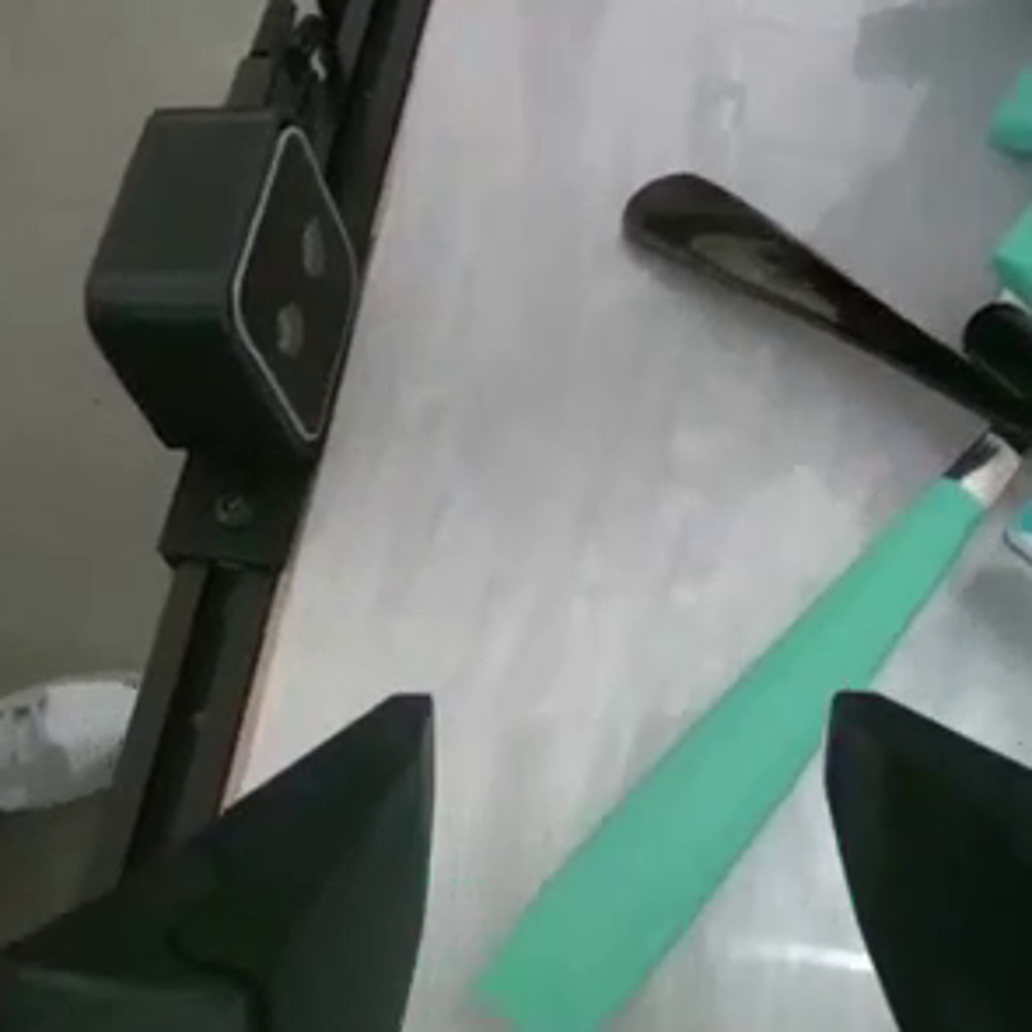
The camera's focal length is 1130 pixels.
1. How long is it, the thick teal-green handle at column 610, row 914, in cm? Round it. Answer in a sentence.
The overall length of the thick teal-green handle at column 610, row 914 works out to 11 centimetres.
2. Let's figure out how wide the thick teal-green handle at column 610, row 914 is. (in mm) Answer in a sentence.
The width of the thick teal-green handle at column 610, row 914 is 17 millimetres.
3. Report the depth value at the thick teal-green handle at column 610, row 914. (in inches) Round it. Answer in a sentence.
From the lens, the thick teal-green handle at column 610, row 914 is about 6 inches away.
